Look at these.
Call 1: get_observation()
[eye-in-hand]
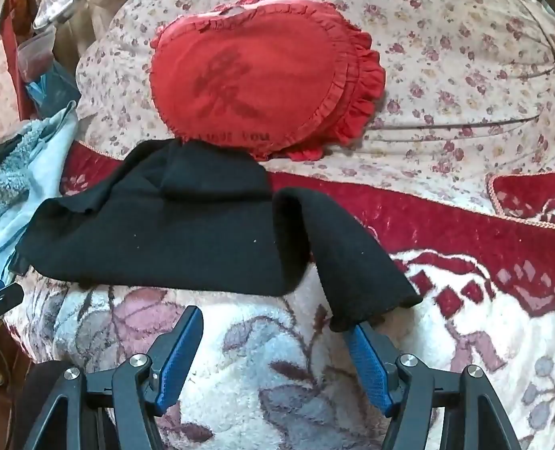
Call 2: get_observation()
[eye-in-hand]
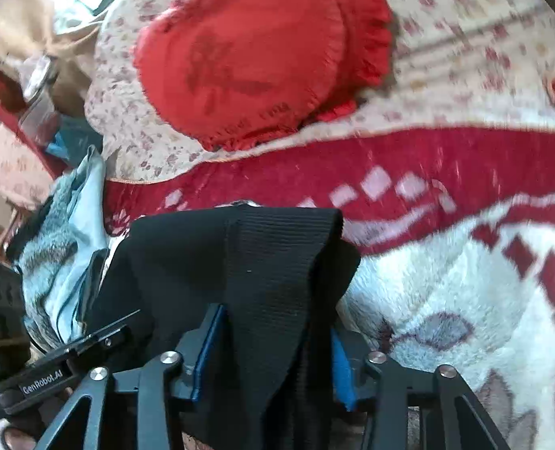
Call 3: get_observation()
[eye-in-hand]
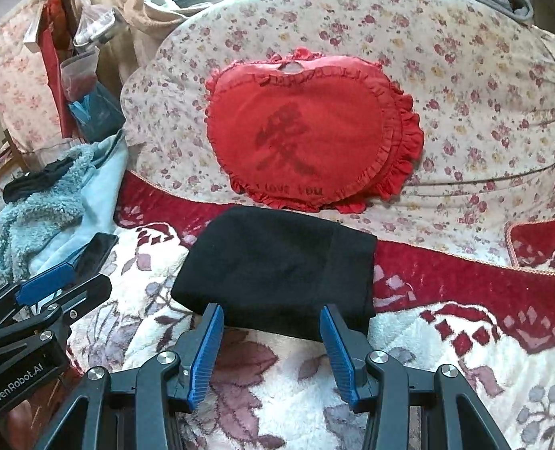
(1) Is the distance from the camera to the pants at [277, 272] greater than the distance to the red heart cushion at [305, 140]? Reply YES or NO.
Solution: NO
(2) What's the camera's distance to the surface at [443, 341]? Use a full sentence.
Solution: The camera sees the surface at [443, 341] at a depth of 202 millimetres.
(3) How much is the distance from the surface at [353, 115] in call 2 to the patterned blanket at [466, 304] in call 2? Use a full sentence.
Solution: In the real scene, the surface at [353, 115] in call 2 and the patterned blanket at [466, 304] in call 2 are separated by 281 millimetres, point to point.
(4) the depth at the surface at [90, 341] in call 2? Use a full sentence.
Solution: In camera coordinates, the surface at [90, 341] in call 2 has a depth of 107 millimetres.
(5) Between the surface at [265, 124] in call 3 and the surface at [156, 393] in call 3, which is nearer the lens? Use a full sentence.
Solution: Of the two, the surface at [156, 393] in call 3 and the surface at [265, 124] in call 3, the one nearest the camera is the surface at [156, 393] in call 3.
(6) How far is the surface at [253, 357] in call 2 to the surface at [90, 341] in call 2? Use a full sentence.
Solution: A string stretched from the surface at [253, 357] in call 2 to the surface at [90, 341] in call 2 would measure 106 millimetres.
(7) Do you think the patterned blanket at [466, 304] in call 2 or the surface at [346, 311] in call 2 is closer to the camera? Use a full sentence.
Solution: Comparing how far the patterned blanket at [466, 304] in call 2 and the surface at [346, 311] in call 2 are from the camera, the nearer is the patterned blanket at [466, 304] in call 2.
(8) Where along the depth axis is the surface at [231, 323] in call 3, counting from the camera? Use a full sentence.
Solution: From where the picture was taken, the surface at [231, 323] in call 3 is about 235 millimetres away.
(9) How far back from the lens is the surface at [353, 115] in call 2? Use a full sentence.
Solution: The distance between the lens and the surface at [353, 115] in call 2 is 303 millimetres.
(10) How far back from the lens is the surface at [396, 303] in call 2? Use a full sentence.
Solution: The distance between the lens and the surface at [396, 303] in call 2 is 116 millimetres.
